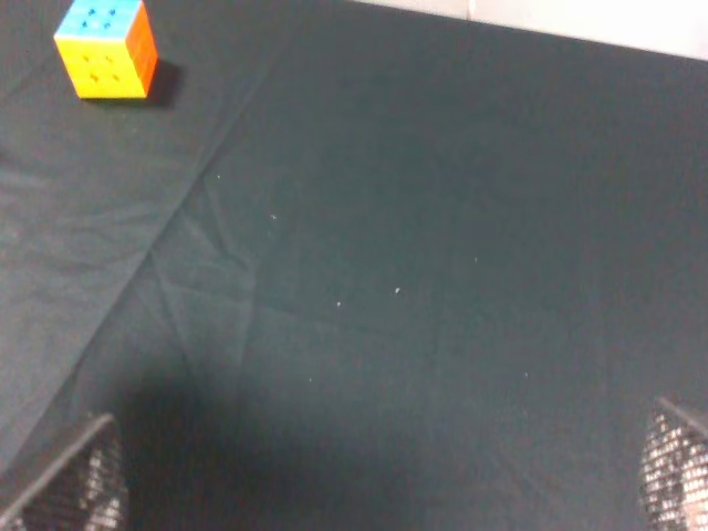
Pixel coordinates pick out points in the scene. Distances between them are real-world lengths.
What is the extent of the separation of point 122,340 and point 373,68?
323 mm

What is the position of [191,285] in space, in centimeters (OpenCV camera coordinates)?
(-10.9, 1.2, 44.6)

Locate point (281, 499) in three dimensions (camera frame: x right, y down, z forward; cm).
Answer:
(-4.0, 12.3, 35.9)

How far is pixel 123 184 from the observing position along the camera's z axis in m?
0.501

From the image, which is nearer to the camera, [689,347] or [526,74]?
[689,347]

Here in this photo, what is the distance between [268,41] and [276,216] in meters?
0.215

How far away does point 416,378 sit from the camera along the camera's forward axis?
40.5 centimetres

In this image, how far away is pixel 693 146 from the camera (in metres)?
0.532

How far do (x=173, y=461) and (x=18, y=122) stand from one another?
1.073 feet

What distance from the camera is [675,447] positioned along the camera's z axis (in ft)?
0.337

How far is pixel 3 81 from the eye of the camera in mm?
574

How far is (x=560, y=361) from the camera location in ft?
1.354

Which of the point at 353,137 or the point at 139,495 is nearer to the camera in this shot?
the point at 139,495

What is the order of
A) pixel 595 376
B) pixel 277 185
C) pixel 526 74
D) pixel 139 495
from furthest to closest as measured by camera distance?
pixel 526 74
pixel 277 185
pixel 595 376
pixel 139 495

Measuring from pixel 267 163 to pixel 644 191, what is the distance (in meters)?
0.283

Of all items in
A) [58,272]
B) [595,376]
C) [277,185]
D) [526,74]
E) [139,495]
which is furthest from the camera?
[526,74]

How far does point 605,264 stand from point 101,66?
40.9 cm

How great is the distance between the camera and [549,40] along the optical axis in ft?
2.032

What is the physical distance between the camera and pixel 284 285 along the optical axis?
44.6 cm

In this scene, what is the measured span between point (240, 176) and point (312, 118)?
0.277 ft

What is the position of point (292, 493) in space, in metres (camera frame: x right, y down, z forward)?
(-0.034, 0.121, 0.361)

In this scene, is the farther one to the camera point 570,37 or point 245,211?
point 570,37

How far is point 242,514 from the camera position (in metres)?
0.354
